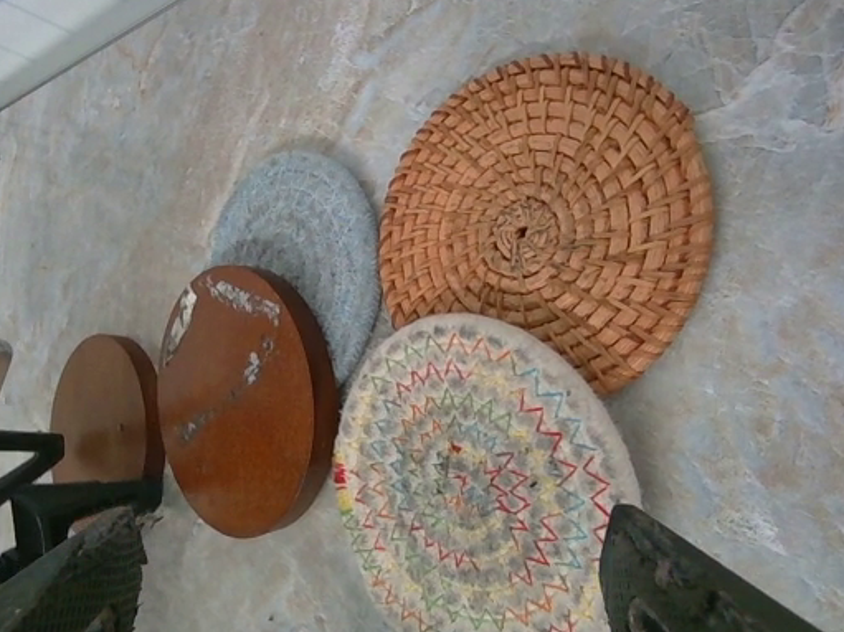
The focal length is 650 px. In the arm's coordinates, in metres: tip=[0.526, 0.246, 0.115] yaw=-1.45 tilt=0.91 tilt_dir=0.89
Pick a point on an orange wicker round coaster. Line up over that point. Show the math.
Orange wicker round coaster: at (547, 205)
Spot straight below the gripper: (610, 485)
Gap right in the picture: about -0.017 m
Gap up in the picture: about 0.078 m
Picture right, in the arm's axes = (cos(yaw), sin(yaw)) = (cos(-1.45), sin(-1.45)) = (0.121, -0.993)
Picture up, in the arm's axes = (-sin(yaw), cos(yaw)) = (0.993, 0.121)
Move = gap right * picture right + gap up * picture up = -0.017 * (0.121, -0.993) + 0.078 * (0.993, 0.121) = (0.075, 0.026) m
New position = tip + move = (0.526, 0.246) + (0.075, 0.026) = (0.601, 0.272) m
Length of the move = sqrt(0.075^2 + 0.026^2) = 0.079 m
Already lined up (within 0.02 m)? 0.079 >= 0.02, so no
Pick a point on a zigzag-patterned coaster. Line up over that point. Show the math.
Zigzag-patterned coaster: at (486, 471)
Spot straight below the gripper: (610, 485)
Gap right in the picture: about -0.038 m
Gap up in the picture: about 0.001 m
Picture right, in the arm's axes = (cos(yaw), sin(yaw)) = (cos(-1.45), sin(-1.45)) = (0.121, -0.993)
Picture up, in the arm's axes = (-sin(yaw), cos(yaw)) = (0.993, 0.121)
Move = gap right * picture right + gap up * picture up = -0.038 * (0.121, -0.993) + 0.001 * (0.993, 0.121) = (-0.004, 0.038) m
New position = tip + move = (0.526, 0.246) + (-0.004, 0.038) = (0.522, 0.284) m
Length of the move = sqrt((-0.004)^2 + 0.038^2) = 0.038 m
Already lined up (within 0.02 m)? 0.038 >= 0.02, so no
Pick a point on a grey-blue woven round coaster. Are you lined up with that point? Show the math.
Grey-blue woven round coaster: at (298, 221)
Spot straight below the gripper: (610, 485)
Gap right in the picture: about -0.121 m
Gap up in the picture: about 0.092 m
Picture right, in the arm's axes = (cos(yaw), sin(yaw)) = (cos(-1.45), sin(-1.45)) = (0.121, -0.993)
Picture up, in the arm's axes = (-sin(yaw), cos(yaw)) = (0.993, 0.121)
Move = gap right * picture right + gap up * picture up = -0.121 * (0.121, -0.993) + 0.092 * (0.993, 0.121) = (0.077, 0.131) m
New position = tip + move = (0.526, 0.246) + (0.077, 0.131) = (0.603, 0.377) m
Length of the move = sqrt(0.077^2 + 0.131^2) = 0.152 m
Lined up (within 0.02 m)? 0.152 >= 0.02, so no
